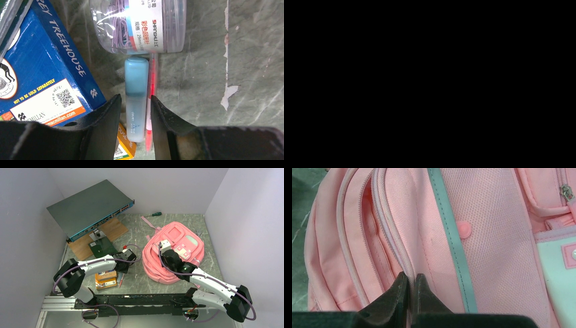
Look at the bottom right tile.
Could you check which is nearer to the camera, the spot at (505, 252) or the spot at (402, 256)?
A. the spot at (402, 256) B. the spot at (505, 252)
A
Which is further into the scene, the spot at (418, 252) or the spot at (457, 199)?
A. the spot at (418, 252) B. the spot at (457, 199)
B
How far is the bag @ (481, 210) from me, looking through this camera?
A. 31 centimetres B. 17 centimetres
B
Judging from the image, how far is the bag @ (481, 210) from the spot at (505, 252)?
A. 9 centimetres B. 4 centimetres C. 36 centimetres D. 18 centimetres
B
